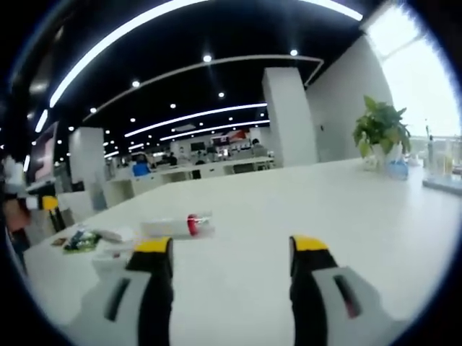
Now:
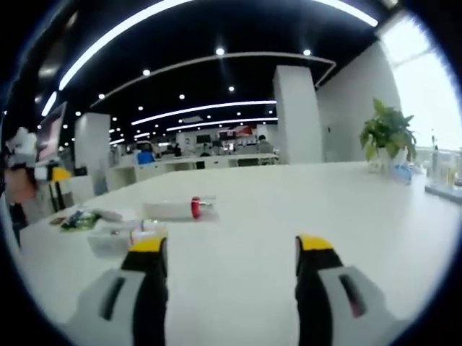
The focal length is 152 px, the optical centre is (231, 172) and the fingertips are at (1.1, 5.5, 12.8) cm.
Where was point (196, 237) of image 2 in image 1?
[194, 254]
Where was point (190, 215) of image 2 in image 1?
[188, 232]
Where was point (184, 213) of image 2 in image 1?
[181, 230]
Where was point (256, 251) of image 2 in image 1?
[253, 265]
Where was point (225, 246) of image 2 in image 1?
[223, 262]
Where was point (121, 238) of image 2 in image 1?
[122, 261]
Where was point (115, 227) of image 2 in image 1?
[116, 249]
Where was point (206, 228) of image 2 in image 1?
[204, 243]
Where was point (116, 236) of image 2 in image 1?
[118, 258]
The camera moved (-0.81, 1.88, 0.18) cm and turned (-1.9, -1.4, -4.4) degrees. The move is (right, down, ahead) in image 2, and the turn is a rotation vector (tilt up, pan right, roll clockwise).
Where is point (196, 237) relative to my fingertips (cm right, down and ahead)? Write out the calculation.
Same point in image 1: (194, 254)
Lens distortion: too large to triangulate
Estimated depth ≈ 21.6 cm
Right of the camera ≈ -5.5 cm
Down from the camera ≈ 10.2 cm
From the fingertips = (right, down, depth) - fingertips = (-5.5, 10.2, 21.6) - (1.1, 5.5, 12.8) = (-6.6, 4.7, 8.8) cm
Would the fingertips close on that exact spot? no
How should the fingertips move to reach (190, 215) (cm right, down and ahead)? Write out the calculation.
Same point in image 1: (188, 232)
Lens distortion: small
Without the rotation = (188, 232) rotated by (1.9, 1.4, 4.4) degrees = (188, 223)
Shift in y = 223 - 215 = 8 px, too small to triangulate
Estimated depth ≈ 27.7 cm
Right of the camera ≈ -7.8 cm
Down from the camera ≈ 8.3 cm
From the fingertips = (right, down, depth) - fingertips = (-7.8, 8.3, 27.7) - (1.1, 5.5, 12.8) = (-8.9, 2.8, 14.9) cm
Would the fingertips close on that exact spot? no
